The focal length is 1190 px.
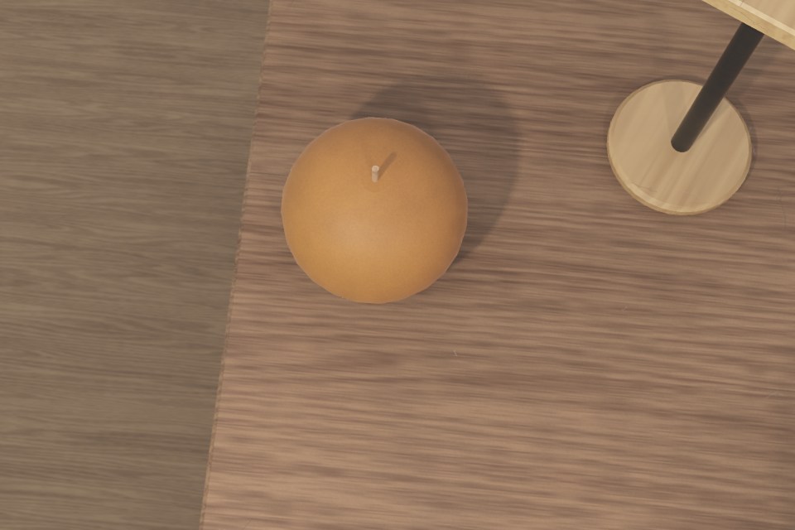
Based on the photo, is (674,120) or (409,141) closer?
(409,141)

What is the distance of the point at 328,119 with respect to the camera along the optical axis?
1.709 ft

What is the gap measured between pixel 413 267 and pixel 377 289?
0.054 ft

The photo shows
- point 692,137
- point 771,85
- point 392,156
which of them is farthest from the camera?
point 771,85

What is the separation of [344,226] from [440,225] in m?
0.04

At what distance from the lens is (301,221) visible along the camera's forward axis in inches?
17.66

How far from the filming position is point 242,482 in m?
0.47

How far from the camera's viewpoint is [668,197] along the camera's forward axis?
1.658ft

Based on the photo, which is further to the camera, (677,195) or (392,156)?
(677,195)

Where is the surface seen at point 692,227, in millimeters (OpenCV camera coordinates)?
(126, -16, 510)

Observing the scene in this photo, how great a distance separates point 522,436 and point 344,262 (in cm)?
10.6

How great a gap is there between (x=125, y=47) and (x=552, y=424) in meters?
0.89

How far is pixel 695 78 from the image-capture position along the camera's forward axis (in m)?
0.53

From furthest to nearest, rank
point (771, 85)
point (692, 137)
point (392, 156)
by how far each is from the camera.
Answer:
1. point (771, 85)
2. point (692, 137)
3. point (392, 156)

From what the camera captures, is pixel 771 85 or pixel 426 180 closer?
pixel 426 180

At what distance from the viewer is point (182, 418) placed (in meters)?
1.13

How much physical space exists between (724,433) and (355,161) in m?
0.19

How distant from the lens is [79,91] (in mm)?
1234

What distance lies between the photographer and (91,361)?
114.9 cm

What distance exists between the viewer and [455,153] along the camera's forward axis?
0.52m

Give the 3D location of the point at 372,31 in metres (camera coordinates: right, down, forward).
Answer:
(-0.011, -0.104, 0.535)

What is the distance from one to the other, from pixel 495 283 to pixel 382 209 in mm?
83

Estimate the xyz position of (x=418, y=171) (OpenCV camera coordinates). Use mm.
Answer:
(8, -35, 445)
